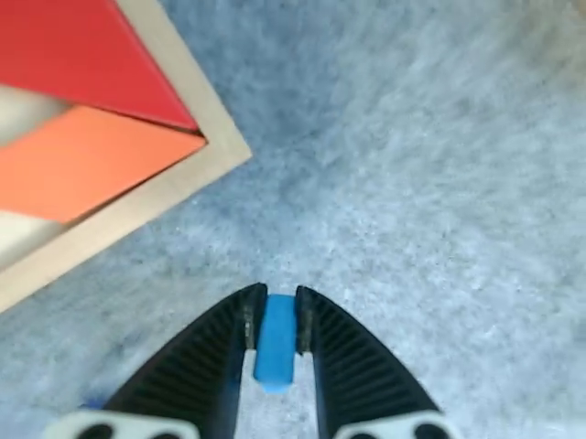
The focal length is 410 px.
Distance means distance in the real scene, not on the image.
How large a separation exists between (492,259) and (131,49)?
141 mm

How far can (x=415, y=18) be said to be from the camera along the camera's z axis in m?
0.13

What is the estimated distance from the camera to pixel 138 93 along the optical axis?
0.365 feet

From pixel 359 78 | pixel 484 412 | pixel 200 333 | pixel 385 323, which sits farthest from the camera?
pixel 484 412

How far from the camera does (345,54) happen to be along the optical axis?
128mm

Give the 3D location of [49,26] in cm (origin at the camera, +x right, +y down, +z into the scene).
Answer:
(-6.4, -4.9, 10.4)

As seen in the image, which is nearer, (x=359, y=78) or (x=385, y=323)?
(x=359, y=78)

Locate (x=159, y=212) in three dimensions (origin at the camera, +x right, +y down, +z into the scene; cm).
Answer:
(-4.4, -0.2, 12.5)

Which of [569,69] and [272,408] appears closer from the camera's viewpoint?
[569,69]

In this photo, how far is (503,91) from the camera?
140mm

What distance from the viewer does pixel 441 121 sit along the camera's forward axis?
14.0cm

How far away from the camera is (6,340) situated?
13.9 centimetres

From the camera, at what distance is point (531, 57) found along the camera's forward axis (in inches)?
5.43

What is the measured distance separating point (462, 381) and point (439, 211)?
7.8 cm

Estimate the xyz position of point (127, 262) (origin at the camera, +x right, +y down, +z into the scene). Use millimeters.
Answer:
(-59, 14, 138)

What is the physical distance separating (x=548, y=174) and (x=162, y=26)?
0.454 feet

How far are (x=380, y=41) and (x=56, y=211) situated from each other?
10.9cm

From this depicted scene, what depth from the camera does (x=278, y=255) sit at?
14.5cm

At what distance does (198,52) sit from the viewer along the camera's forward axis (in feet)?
0.40

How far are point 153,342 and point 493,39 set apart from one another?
0.15 metres

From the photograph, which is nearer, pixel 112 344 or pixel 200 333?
pixel 200 333

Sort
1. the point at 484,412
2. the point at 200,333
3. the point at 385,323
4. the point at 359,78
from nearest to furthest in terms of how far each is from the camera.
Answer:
the point at 200,333
the point at 359,78
the point at 385,323
the point at 484,412

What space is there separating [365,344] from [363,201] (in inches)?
2.29
